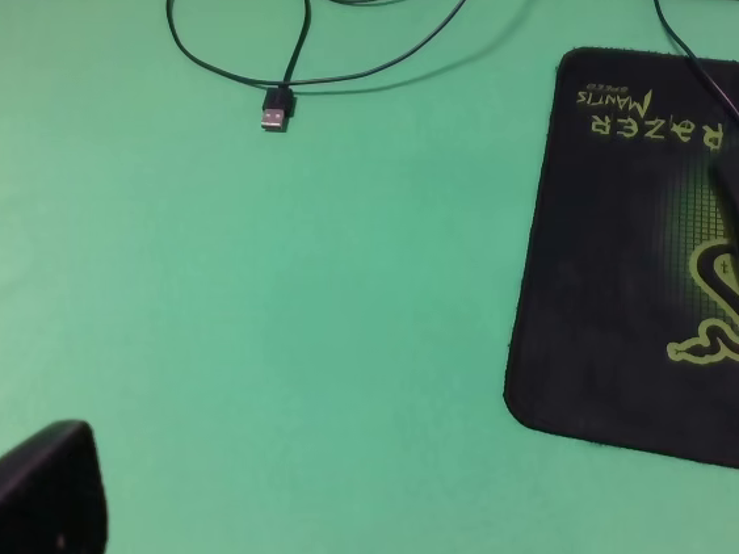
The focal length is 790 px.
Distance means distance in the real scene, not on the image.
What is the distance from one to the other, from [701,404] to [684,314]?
46 millimetres

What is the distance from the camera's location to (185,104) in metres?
0.483

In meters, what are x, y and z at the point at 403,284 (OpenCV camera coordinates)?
(0.017, 0.004, 0.405)

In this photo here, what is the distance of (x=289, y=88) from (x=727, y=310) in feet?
0.904

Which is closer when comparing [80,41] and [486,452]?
[486,452]

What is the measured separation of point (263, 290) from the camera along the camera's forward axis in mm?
410

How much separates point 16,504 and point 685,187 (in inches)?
15.52

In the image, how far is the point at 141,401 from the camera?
0.383 metres

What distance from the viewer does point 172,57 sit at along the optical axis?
505 mm

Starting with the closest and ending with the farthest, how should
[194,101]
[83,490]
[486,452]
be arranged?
[83,490], [486,452], [194,101]

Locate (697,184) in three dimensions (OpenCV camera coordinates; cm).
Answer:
(17.5, -4.9, 42.1)

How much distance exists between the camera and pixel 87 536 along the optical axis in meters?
0.116

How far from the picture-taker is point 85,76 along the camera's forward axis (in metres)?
0.502

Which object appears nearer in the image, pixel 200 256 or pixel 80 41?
pixel 200 256

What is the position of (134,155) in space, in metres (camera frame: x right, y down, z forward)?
(-0.135, -0.070, 0.465)

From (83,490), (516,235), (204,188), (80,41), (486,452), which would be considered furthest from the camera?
(80,41)

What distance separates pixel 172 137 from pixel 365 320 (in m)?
0.170

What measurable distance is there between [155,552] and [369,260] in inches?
6.68

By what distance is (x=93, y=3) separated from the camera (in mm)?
537

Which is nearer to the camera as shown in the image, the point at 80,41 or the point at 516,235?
the point at 516,235

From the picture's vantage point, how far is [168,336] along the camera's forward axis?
1.314 feet

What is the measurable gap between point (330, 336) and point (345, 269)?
0.039m

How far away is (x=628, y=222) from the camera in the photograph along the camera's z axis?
1.350 feet
